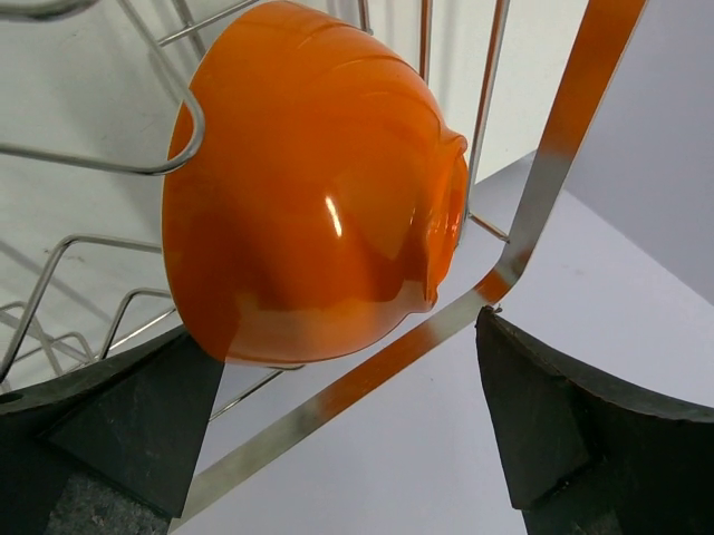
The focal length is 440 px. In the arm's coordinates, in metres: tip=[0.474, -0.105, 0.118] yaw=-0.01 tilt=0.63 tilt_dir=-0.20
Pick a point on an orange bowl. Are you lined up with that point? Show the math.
Orange bowl: at (314, 211)
Going straight down, the gripper lands at: (225, 154)
Offset right in the image ≈ -0.009 m (measured parallel to the ground, though from here the point appears right of the landing spot)
Offset up in the image ≈ 0.066 m (measured parallel to the ground, though from here the point appears below the landing spot)
Image right, in the arm's axes = (cos(yaw), sin(yaw)) = (cos(-0.01), sin(-0.01)) = (1.000, -0.010)
Image up, in the arm's axes = (-sin(yaw), cos(yaw)) = (0.010, 1.000)
Move = offset right × image right + offset up × image up = -0.009 × (1.000, -0.010) + 0.066 × (0.010, 1.000) = (-0.008, 0.066) m
New position = tip + move = (0.474, -0.105) + (-0.008, 0.066) = (0.466, -0.039) m
Distance to move = √((-0.008)² + 0.066²) = 0.066 m
Lined up (within 0.02 m)? 0.066 ≥ 0.02, so no
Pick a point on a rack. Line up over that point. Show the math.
Rack: at (608, 21)
Going straight down, the gripper lands at: (225, 154)
Offset right in the image ≈ 0.075 m
Offset up in the image ≈ 0.079 m
Image right, in the arm's axes = (cos(yaw), sin(yaw)) = (cos(-0.01), sin(-0.01)) = (1.000, -0.010)
Image up, in the arm's axes = (-sin(yaw), cos(yaw)) = (0.010, 1.000)
Move = offset right × image right + offset up × image up = 0.075 × (1.000, -0.010) + 0.079 × (0.010, 1.000) = (0.076, 0.078) m
New position = tip + move = (0.474, -0.105) + (0.076, 0.078) = (0.550, -0.027) m
Distance to move = √(0.076² + 0.078²) = 0.109 m
Lined up already (within 0.02 m)? 0.109 ≥ 0.02, so no
